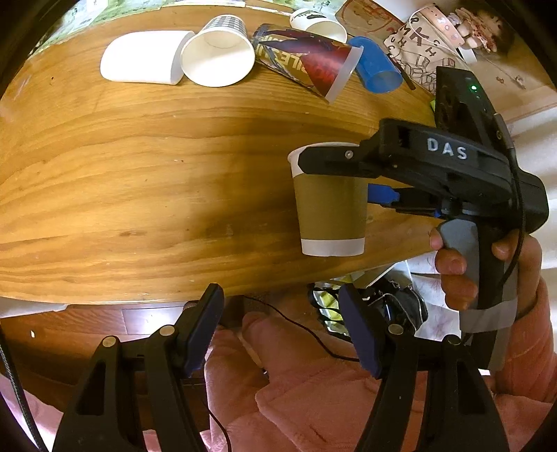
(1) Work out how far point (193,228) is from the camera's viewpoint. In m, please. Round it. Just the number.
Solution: 0.17
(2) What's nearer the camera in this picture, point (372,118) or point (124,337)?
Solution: point (372,118)
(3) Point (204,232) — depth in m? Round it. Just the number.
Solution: 0.17
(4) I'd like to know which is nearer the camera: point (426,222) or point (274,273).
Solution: point (274,273)
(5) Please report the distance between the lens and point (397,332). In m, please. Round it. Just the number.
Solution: 0.07
